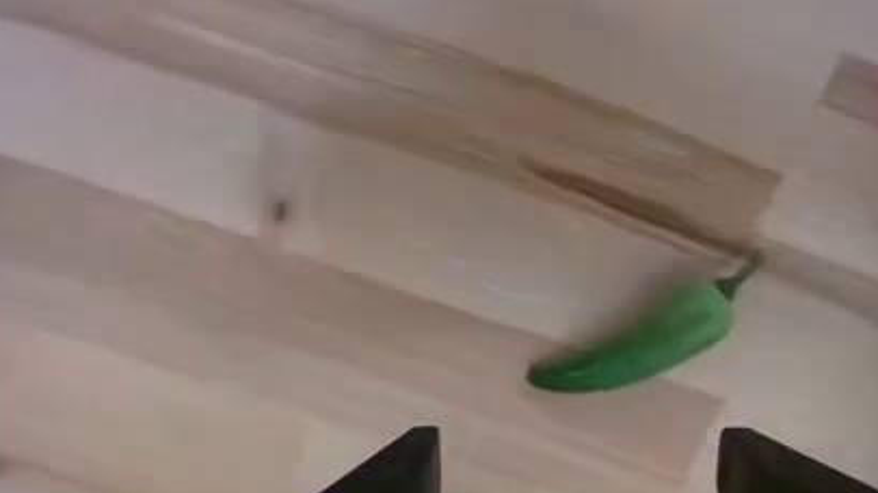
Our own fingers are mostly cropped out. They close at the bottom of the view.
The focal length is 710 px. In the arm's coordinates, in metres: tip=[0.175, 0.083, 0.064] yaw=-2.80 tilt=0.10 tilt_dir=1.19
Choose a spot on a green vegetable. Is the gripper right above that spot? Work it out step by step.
Green vegetable: at (686, 327)
Going straight down, the gripper lands at: (591, 295)
Gap right in the picture ≈ 0.022 m
Gap up in the picture ≈ -0.004 m
Picture right, in the arm's axes = (cos(yaw), sin(yaw)) = (cos(-2.80), sin(-2.80)) = (-0.942, -0.335)
Picture up, in the arm's axes = (-sin(yaw), cos(yaw)) = (0.335, -0.942)
Move = gap right × picture right + gap up × picture up = 0.022 × (-0.942, -0.335) + (-0.004) × (0.335, -0.942) = (-0.022, -0.004) m
New position = tip + move = (0.175, 0.083) + (-0.022, -0.004) = (0.153, 0.079) m
Length of the move = √((-0.022)² + (-0.004)²) = 0.022 m
Lined up (within 0.02 m)? 0.022 ≥ 0.02, so no
